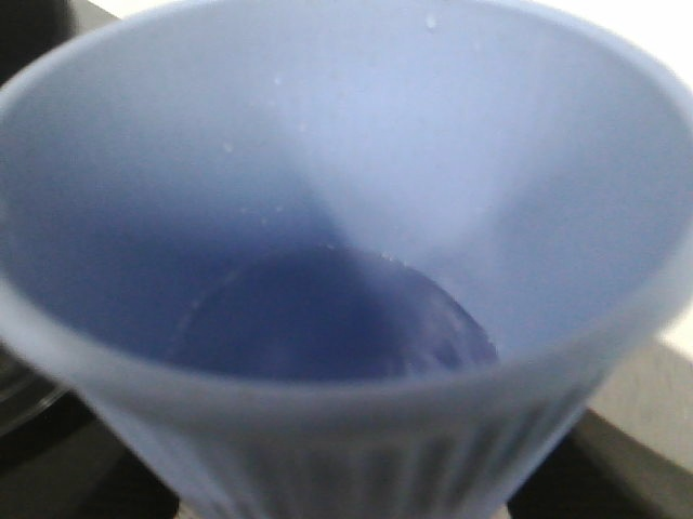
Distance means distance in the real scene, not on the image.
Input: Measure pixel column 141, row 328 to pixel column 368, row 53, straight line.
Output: 0.074 m.
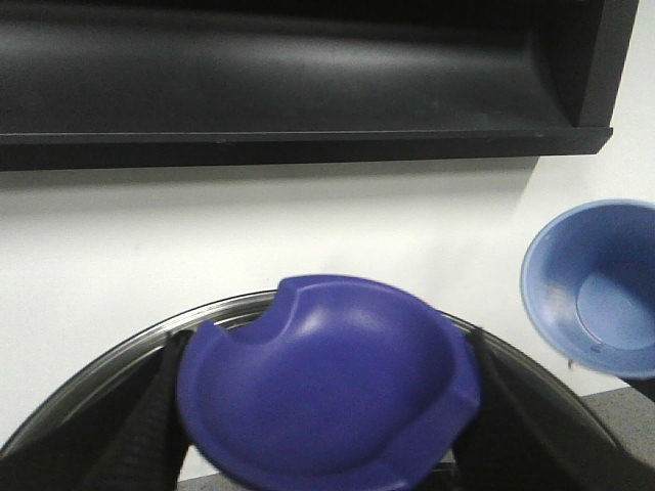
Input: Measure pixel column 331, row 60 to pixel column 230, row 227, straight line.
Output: 0.152 m.
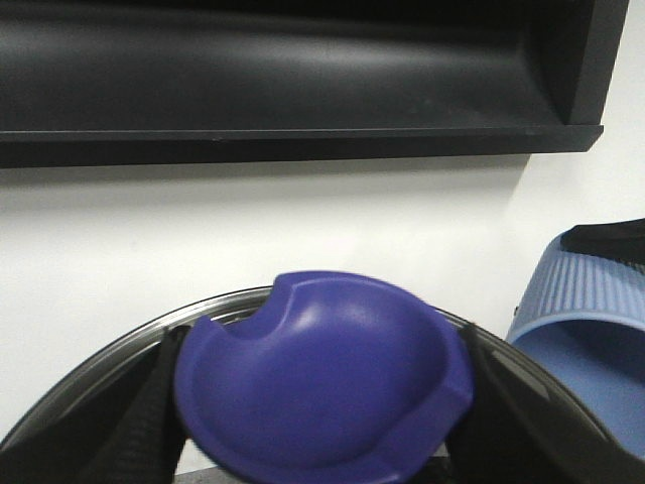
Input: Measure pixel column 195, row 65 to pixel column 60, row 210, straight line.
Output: 0.147 m.
